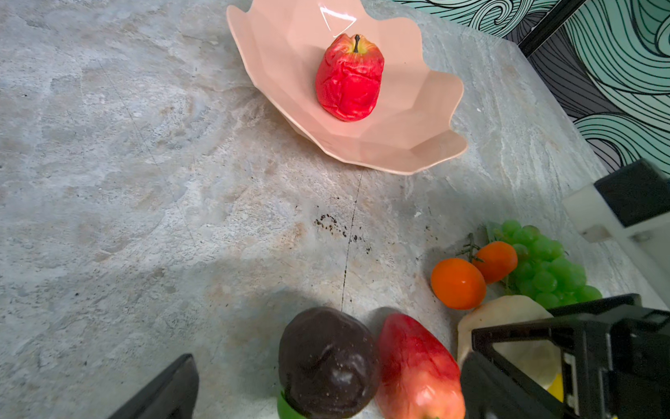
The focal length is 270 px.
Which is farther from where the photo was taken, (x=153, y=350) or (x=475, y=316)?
(x=475, y=316)

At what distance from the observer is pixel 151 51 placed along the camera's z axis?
255 millimetres

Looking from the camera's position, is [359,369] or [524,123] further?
[524,123]

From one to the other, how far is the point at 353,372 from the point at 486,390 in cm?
7.9

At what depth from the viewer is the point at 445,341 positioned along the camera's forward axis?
0.242 meters

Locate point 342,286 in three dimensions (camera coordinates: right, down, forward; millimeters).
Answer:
(6, 59, 227)

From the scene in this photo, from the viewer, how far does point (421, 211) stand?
300 mm

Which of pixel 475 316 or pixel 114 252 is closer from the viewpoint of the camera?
pixel 114 252

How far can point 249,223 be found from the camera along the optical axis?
0.219 meters

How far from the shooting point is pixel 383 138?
31.0 cm

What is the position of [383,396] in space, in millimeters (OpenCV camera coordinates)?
(31, 111, 175)

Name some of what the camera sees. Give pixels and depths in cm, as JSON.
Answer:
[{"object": "red strawberry", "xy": [417, 374], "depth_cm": 16.8}, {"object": "peach-pink fruit bowl", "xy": [409, 138], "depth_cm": 30.5}, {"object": "wrinkled red apple", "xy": [349, 79], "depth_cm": 25.8}, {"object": "dark brown fruit", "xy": [327, 366], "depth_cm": 14.1}]

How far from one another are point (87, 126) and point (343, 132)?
22.0 centimetres

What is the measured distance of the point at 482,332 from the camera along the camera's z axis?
204mm

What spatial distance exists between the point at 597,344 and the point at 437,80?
278mm

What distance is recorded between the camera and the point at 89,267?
0.545 ft

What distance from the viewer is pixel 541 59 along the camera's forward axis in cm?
71.2

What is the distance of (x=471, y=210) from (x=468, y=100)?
220 millimetres
